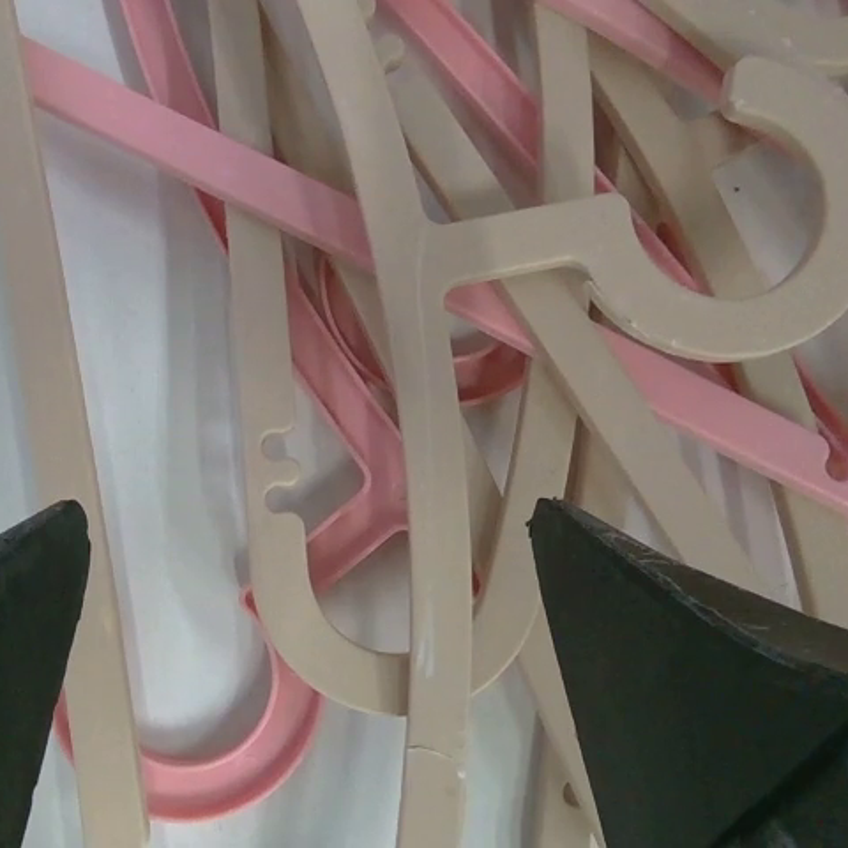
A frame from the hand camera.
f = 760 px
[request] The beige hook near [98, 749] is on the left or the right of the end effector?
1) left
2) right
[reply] 1)
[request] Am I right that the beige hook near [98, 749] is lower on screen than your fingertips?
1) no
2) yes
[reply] 2)
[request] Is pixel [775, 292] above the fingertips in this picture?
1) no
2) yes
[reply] 2)
